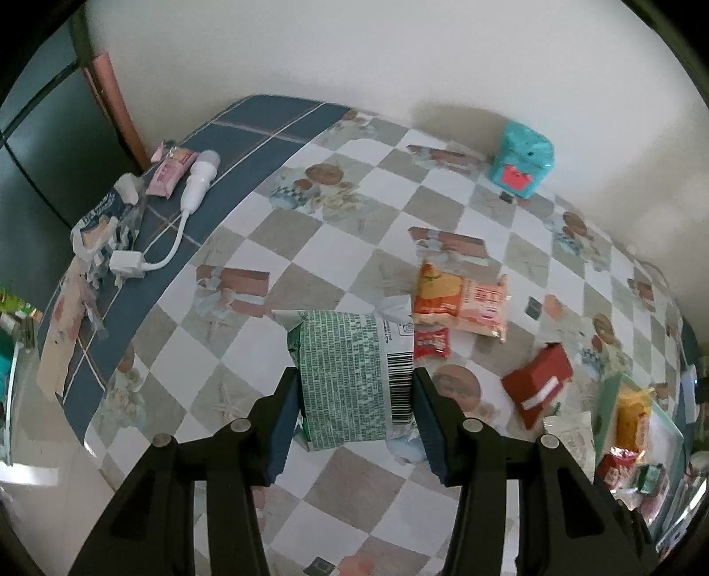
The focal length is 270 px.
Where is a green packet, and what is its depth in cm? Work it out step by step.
Location: (353, 360)
Edges: (301, 379), (413, 366)
Apparent size = √((413 - 301)² + (379 - 366)²) = 113 px
Actual size ≈ 4.8 cm
Depth = focal length × actual size / apparent size = 270 × 4.8 / 113 = 11.5 cm
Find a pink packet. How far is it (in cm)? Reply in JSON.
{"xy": [178, 158], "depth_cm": 32.1}
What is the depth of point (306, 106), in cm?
42.3
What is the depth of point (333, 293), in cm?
26.3
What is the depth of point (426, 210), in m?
0.309
